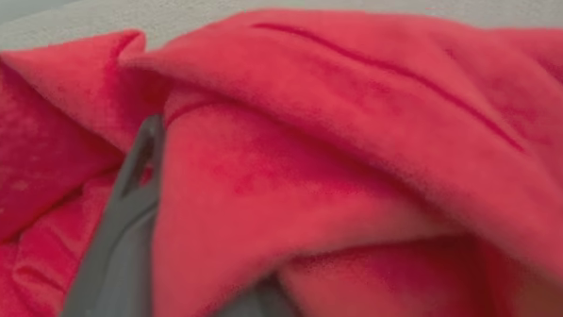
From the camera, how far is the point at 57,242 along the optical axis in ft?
0.366

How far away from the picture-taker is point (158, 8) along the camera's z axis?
320mm

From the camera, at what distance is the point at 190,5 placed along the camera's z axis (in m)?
0.321

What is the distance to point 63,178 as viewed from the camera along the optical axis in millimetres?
107

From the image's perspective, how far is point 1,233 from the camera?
0.112 meters
